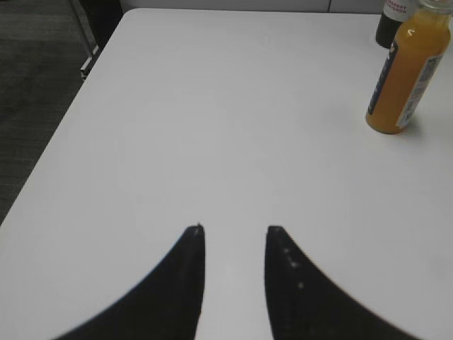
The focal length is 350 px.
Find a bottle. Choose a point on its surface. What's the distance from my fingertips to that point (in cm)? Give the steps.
Where the fingertips would meet: pixel (234, 254), depth ≈ 12.0 cm
Bottle: pixel (422, 39), depth ≈ 36.5 cm
Forward = object depth - fingertip depth = 36.5 - 12.0 = 24.5 cm
Right of the fingertips ≈ 19.9 cm
Down from the fingertips ≈ -15.8 cm
Distance = √(forward² + right² + down²) = √(24.5² + 19.9² + (-15.8)²) = 35.3 cm
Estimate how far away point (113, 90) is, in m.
0.556
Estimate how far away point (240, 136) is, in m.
0.475
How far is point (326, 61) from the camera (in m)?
0.568
